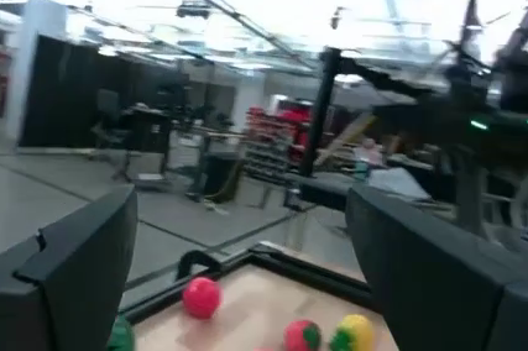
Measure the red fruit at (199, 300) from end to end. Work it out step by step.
Actual size ~ 5.7 cm
Edges: (191, 315), (212, 281)
Size in pixels = sqrt((212 - 191)**2 + (315 - 281)**2) = 40 px
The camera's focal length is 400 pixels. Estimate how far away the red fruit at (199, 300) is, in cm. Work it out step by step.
Depth = focal length * actual size / size in pixels = 400 * 5.7 / 40 = 57.0 cm
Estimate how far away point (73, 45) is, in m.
4.759
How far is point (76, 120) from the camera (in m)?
4.940
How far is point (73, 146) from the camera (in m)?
4.980
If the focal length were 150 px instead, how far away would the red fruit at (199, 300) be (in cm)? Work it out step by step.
Depth = focal length * actual size / size in pixels = 150 * 5.7 / 40 = 21.4 cm
